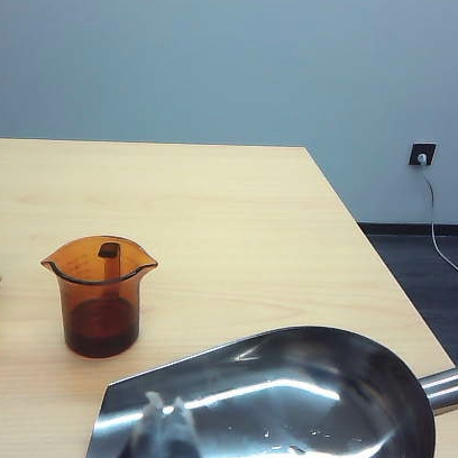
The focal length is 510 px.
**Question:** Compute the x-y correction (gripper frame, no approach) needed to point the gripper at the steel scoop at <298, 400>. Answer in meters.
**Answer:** Right: 0.051 m, down: 0.148 m.

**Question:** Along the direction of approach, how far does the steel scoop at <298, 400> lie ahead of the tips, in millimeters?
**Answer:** 124 mm.

